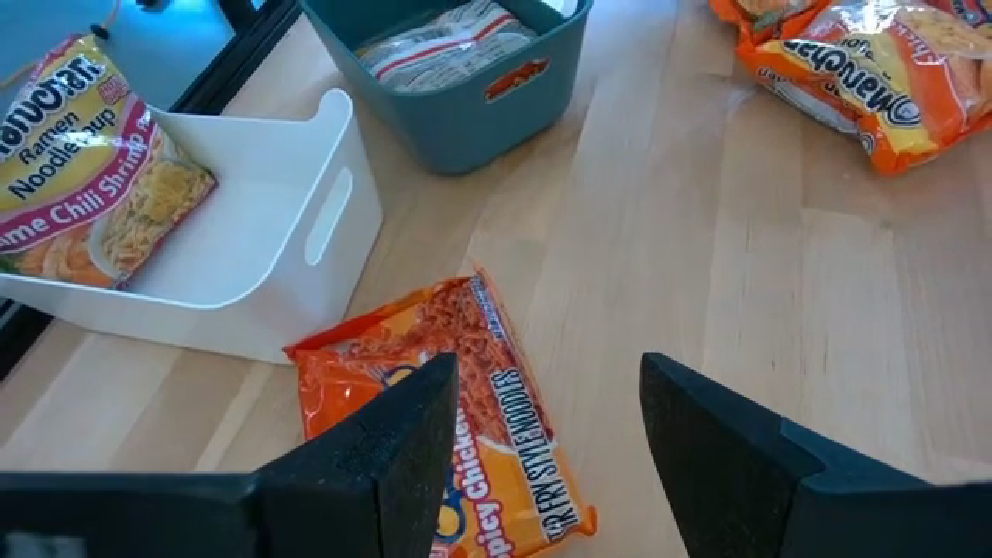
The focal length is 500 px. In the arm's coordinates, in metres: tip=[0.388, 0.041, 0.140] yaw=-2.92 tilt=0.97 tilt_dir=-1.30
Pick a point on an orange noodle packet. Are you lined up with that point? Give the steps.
Orange noodle packet: at (499, 459)
Spot straight below the gripper: (550, 494)
Error right in the picture ≈ -0.020 m
Error up in the picture ≈ 0.013 m
Picture right, in the arm's axes = (cos(yaw), sin(yaw)) = (cos(-2.92), sin(-2.92)) = (-0.976, -0.220)
Picture up, in the arm's axes = (-sin(yaw), cos(yaw)) = (0.220, -0.976)
Move = error right × picture right + error up × picture up = -0.020 × (-0.976, -0.220) + 0.013 × (0.220, -0.976) = (0.022, -0.008) m
Target = tip + move = (0.388, 0.041) + (0.022, -0.008) = (0.410, 0.033) m
Length of the move = √(0.022² + (-0.008)²) = 0.023 m
Lined up (within 0.02 m)? 0.023 ≥ 0.02, so no
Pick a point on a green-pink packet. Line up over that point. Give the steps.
Green-pink packet: at (93, 171)
Spot straight below the gripper: (550, 494)
Error right in the picture ≈ -0.241 m
Error up in the picture ≈ 0.163 m
Picture right, in the arm's axes = (cos(yaw), sin(yaw)) = (cos(-2.92), sin(-2.92)) = (-0.976, -0.220)
Picture up, in the arm's axes = (-sin(yaw), cos(yaw)) = (0.220, -0.976)
Move = error right × picture right + error up × picture up = -0.241 × (-0.976, -0.220) + 0.163 × (0.220, -0.976) = (0.271, -0.106) m
Target = tip + move = (0.388, 0.041) + (0.271, -0.106) = (0.659, -0.065) m
Length of the move = √(0.271² + (-0.106)²) = 0.291 m
Lined up already (within 0.02 m)? 0.291 ≥ 0.02, so no
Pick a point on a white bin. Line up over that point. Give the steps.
White bin: at (233, 233)
Spot straight below the gripper: (550, 494)
Error right in the picture ≈ -0.200 m
Error up in the picture ≈ 0.173 m
Picture right, in the arm's axes = (cos(yaw), sin(yaw)) = (cos(-2.92), sin(-2.92)) = (-0.976, -0.220)
Picture up, in the arm's axes = (-sin(yaw), cos(yaw)) = (0.220, -0.976)
Move = error right × picture right + error up × picture up = -0.200 × (-0.976, -0.220) + 0.173 × (0.220, -0.976) = (0.233, -0.125) m
Target = tip + move = (0.388, 0.041) + (0.233, -0.125) = (0.621, -0.084) m
Length of the move = √(0.233² + (-0.125)²) = 0.264 m
Lined up already (within 0.02 m)? 0.264 ≥ 0.02, so no
